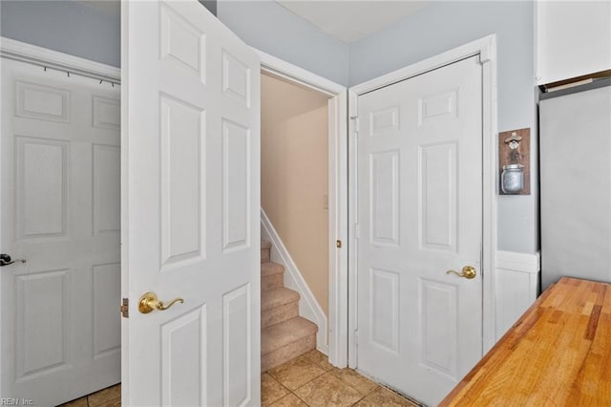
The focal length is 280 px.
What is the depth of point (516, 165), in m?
1.370
